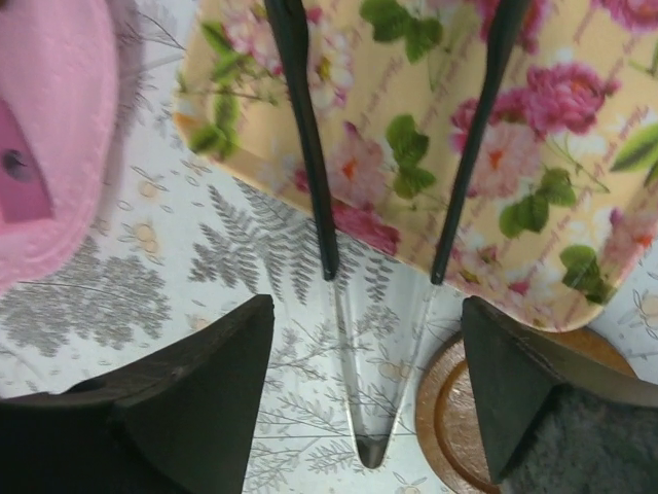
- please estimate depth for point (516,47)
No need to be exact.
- 7 in
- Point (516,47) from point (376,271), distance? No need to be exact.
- 5 in
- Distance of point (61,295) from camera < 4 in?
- no
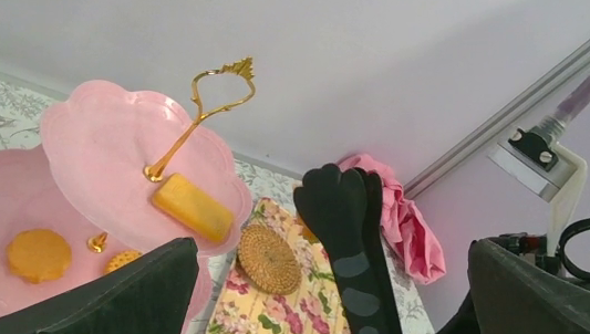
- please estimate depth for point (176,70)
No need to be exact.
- 27 in
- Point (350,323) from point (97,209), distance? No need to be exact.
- 7 in
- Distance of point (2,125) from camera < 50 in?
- yes
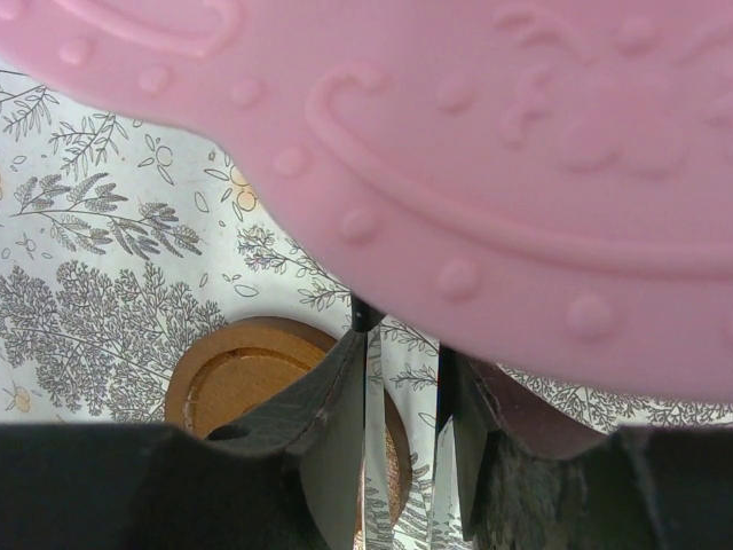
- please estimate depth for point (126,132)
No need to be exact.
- 8 in
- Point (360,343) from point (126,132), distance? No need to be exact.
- 6 in
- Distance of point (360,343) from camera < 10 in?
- yes
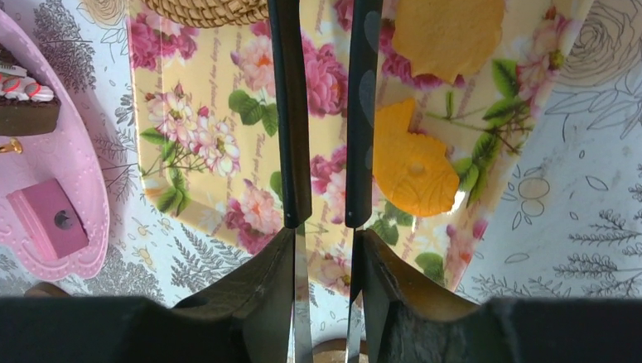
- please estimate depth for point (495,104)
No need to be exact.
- 6 in
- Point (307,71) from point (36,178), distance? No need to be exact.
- 12 in
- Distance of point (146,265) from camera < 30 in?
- yes
